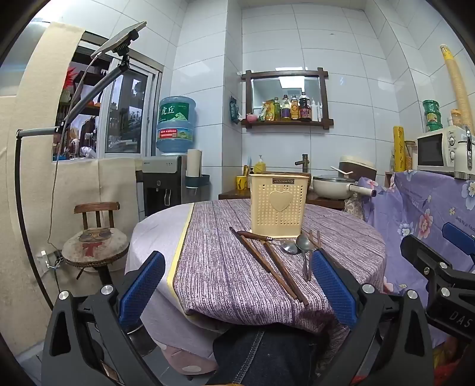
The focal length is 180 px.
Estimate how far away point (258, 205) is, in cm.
42.9
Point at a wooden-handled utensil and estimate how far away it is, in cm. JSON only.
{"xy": [254, 235], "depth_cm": 43.0}
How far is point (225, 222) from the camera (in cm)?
57.4
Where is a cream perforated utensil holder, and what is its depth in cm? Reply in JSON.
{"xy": [278, 204], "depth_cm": 42.7}
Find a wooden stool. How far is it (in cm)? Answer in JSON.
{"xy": [96, 242], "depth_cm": 55.4}
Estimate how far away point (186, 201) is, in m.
1.110
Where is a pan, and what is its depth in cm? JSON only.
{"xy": [335, 185], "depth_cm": 92.7}
